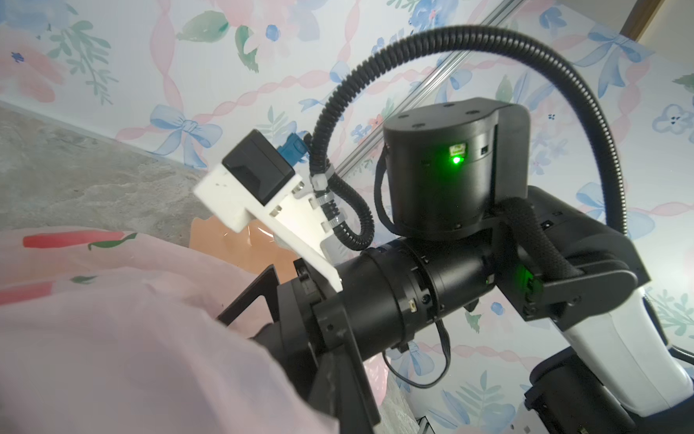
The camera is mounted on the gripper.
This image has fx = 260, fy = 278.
(1) Distance of pixel (443, 412) from the lens, in m? Format: JSON
Solution: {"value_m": 0.725}
(2) I'd like to know the distance between pixel (566, 243) and pixel (45, 63). Measure in m. Format: JSON
Solution: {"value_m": 0.650}
(3) Along the viewing direction, how far away is pixel (569, 94), in m? Format: JSON
Solution: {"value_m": 0.126}
(4) How far is pixel (45, 63) beyond pixel (225, 193) as seen from the camera, in m? Format: JSON
Solution: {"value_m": 0.242}
